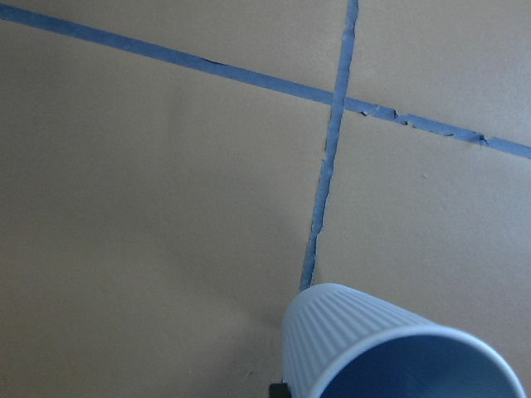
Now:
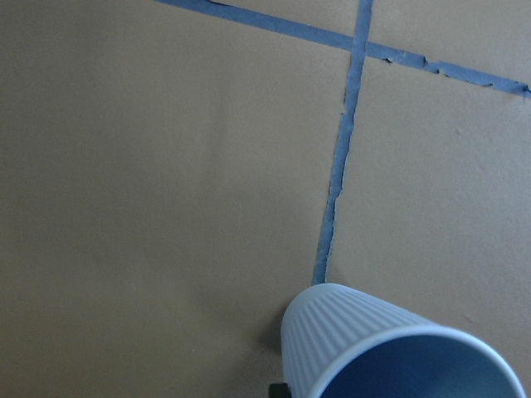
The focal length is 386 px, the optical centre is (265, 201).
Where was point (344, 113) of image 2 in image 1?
[325, 159]
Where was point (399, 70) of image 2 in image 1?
[373, 122]
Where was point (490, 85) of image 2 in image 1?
[451, 135]
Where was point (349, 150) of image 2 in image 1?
[329, 192]
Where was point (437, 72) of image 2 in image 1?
[406, 124]
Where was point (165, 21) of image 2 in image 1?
[169, 79]
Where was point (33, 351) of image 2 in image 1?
[47, 373]
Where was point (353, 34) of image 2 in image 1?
[333, 90]
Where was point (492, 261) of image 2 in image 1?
[452, 289]
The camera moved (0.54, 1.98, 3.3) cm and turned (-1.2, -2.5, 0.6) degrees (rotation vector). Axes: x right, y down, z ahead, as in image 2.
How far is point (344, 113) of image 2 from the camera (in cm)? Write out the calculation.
Match in image 1: (325, 159)
Lens distortion: small
Without the rotation = (325, 159) rotated by (1.2, 2.5, -0.6) degrees = (342, 150)
Disparity in y = 150 - 113 = 37 px
Pixels from centre = 150 - 201 = -51 px
Depth = (focal length * move down - pixels from centre * move ahead) / disparity = (386 * 1.98 - (-51) * 3.3) / 37 = (764.28 - (-168.3)) / 37 = 932.58 / 37 = 25.2 cm
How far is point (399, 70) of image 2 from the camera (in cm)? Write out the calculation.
Match in image 1: (373, 122)
Lens distortion: small
Without the rotation = (373, 122) rotated by (1.2, 2.5, -0.6) degrees = (391, 111)
Disparity in y = 111 - 70 = 41 px
Pixels from centre = 111 - 201 = -90 px
Depth = (focal length * move down - pixels from centre * move ahead) / disparity = (386 * 1.98 - (-90) * 3.3) / 41 = (764.28 - (-297)) / 41 = 1061.28 / 41 = 25.9 cm
